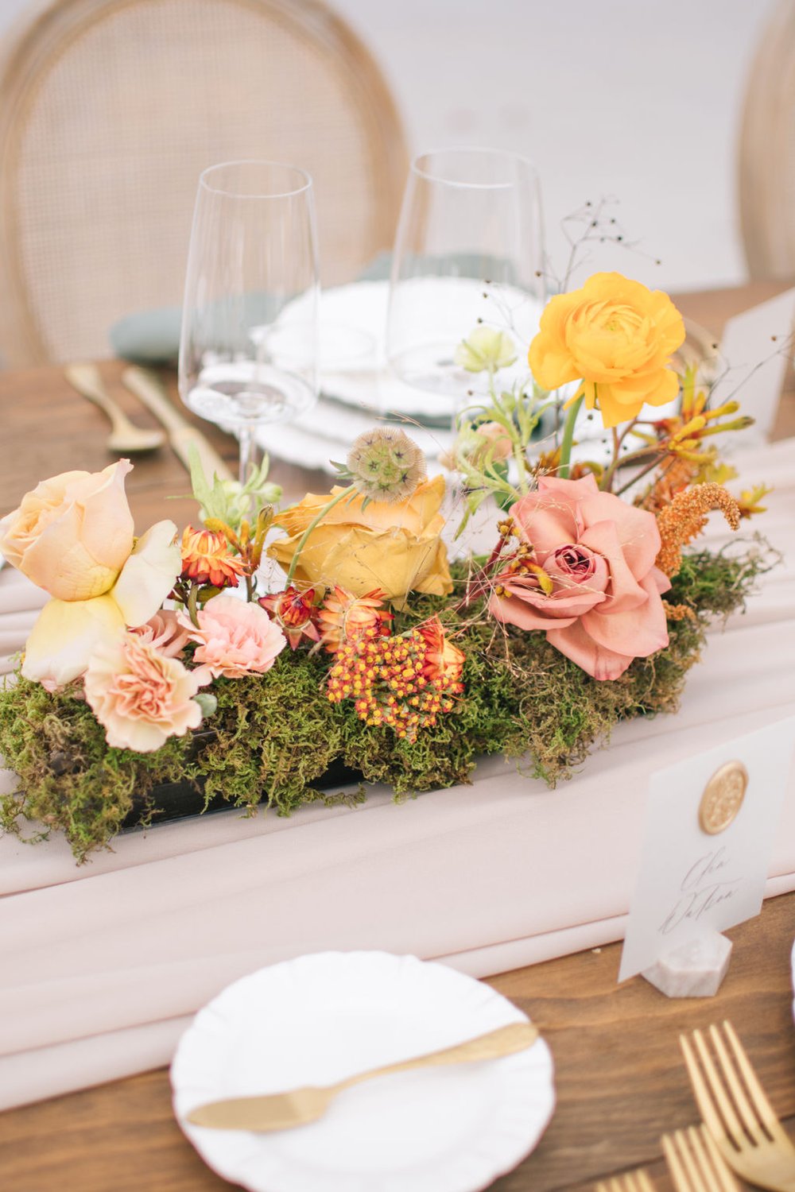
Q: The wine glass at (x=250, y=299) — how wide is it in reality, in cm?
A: 7.3 cm
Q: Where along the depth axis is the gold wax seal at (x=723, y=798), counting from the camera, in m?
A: 0.776 m
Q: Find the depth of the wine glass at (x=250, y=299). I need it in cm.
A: 99.9 cm
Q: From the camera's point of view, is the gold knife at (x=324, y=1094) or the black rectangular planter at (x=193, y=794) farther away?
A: the black rectangular planter
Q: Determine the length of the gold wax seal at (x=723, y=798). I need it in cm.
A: 3.4 cm
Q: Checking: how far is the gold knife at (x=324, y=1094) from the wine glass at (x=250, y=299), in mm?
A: 468 mm
